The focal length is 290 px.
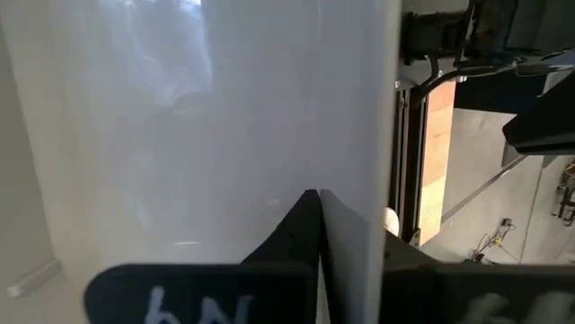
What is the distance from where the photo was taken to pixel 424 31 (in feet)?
1.15

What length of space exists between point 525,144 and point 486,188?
3.25 meters

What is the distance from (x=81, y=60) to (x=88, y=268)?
15.4 centimetres

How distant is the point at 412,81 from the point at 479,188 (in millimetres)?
2944

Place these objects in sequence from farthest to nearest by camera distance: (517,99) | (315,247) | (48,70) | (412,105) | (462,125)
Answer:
1. (462,125)
2. (517,99)
3. (412,105)
4. (48,70)
5. (315,247)

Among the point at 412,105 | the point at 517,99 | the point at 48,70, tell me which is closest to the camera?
the point at 48,70

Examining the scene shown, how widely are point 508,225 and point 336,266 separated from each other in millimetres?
4276

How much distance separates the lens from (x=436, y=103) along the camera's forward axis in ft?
1.55

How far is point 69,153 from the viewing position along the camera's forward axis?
8.09 inches

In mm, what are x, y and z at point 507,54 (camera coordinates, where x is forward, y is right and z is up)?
(286, 222, 106)

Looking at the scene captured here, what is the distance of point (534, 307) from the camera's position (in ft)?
0.11

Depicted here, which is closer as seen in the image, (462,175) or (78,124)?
(78,124)

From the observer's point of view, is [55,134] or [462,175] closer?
[55,134]

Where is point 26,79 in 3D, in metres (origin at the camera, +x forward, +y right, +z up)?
(0.186, -0.170, 0.052)

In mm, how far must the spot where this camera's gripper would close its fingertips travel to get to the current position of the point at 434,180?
505

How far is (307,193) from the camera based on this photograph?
0.342ft

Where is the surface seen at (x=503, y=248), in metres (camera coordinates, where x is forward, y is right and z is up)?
(3.435, 2.624, -1.072)

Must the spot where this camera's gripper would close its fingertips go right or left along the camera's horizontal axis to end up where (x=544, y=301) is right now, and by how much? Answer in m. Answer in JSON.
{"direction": "right", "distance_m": 0.019}

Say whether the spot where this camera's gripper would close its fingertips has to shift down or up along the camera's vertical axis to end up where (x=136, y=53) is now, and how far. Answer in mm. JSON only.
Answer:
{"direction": "up", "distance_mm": 91}

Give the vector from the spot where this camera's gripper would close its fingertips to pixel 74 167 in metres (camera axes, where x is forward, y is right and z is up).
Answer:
(0.099, -0.165, 0.013)

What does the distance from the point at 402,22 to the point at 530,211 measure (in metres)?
4.47

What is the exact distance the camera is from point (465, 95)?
74.43 inches

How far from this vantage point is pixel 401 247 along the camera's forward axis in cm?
6.5

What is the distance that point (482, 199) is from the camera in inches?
109.33

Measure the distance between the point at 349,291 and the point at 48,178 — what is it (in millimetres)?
229

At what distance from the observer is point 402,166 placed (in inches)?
17.51

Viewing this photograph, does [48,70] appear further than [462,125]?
No
